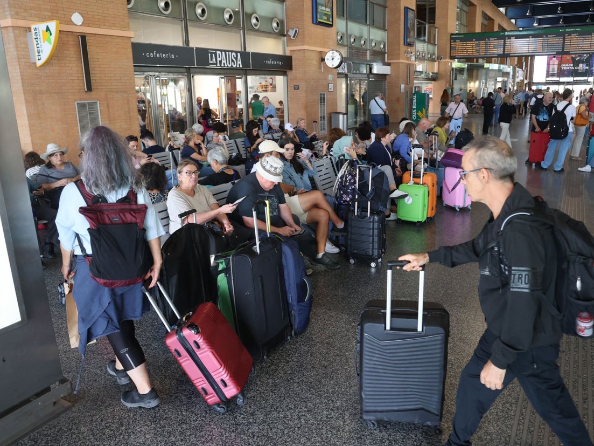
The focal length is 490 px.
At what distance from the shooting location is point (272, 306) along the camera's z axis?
3.54 metres

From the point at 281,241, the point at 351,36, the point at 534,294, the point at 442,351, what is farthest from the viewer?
the point at 351,36

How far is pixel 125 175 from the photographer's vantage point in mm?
2667

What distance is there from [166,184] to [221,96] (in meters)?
9.59

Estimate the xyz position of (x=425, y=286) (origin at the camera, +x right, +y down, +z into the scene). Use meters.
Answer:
(1.26, 0.62, 4.80)

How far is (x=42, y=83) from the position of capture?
28.3ft

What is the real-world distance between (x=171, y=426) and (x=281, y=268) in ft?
4.22

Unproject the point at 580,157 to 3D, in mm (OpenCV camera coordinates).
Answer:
(7860, -1820, 13580)

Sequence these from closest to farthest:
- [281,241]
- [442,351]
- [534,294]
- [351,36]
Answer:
1. [534,294]
2. [442,351]
3. [281,241]
4. [351,36]

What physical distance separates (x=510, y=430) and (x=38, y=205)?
5.74 meters

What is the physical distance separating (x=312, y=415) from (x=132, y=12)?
10.9 meters

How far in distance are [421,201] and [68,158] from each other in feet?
22.0

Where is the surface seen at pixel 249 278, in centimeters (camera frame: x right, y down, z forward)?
(-33, 38, 333)

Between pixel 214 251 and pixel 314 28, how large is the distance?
14.8m

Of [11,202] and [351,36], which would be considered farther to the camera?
[351,36]

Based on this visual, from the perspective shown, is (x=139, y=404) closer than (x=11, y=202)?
No

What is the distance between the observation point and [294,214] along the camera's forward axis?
18.4ft

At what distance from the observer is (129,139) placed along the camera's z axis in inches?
325

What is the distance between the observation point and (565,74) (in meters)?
47.0

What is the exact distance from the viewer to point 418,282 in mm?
5000

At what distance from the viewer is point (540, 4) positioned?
1336 inches

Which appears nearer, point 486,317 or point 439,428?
point 486,317

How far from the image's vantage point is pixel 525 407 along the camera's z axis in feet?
9.85
